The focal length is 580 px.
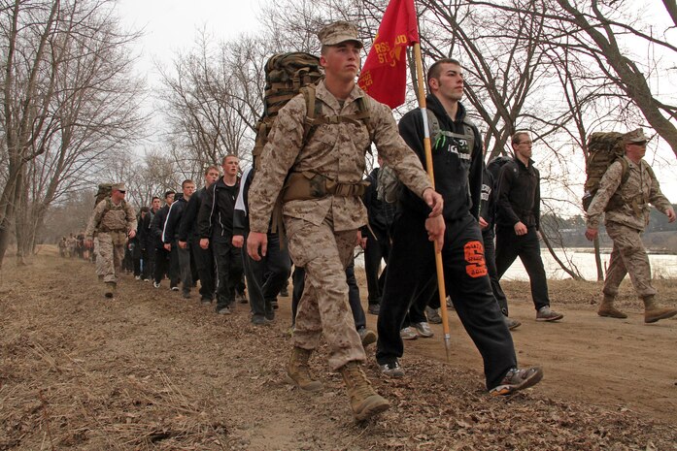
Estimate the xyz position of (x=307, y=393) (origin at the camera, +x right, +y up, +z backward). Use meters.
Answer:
(-0.22, -1.18, -4.05)

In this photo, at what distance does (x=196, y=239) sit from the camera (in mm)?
11039

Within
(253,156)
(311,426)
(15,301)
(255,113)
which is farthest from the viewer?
(255,113)

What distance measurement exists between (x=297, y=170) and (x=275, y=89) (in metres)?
2.04

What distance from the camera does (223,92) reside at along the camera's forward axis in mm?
31297

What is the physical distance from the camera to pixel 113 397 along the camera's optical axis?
4.01 m

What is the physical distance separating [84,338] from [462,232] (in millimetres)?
4548

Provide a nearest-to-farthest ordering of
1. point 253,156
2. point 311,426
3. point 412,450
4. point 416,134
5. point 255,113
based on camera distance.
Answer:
point 412,450, point 311,426, point 416,134, point 253,156, point 255,113

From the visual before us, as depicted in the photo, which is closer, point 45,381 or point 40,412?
point 40,412

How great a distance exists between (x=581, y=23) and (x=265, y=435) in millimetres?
13017

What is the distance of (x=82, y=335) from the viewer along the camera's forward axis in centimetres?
667

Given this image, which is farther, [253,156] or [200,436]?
[253,156]

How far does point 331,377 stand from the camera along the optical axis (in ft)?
14.7

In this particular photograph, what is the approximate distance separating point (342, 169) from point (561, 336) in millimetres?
3964

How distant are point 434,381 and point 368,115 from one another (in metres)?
1.95

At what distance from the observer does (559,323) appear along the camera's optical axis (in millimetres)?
7328

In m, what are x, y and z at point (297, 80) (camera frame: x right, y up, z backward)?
(-0.38, 1.36, -5.41)

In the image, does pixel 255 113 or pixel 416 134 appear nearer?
pixel 416 134

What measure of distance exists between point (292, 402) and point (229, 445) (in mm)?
802

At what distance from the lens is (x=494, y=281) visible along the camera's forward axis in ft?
22.3

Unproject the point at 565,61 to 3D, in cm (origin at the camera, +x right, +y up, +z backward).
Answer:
(562, 406, -1430)

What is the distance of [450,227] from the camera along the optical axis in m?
4.01

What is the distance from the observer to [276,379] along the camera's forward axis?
4465mm
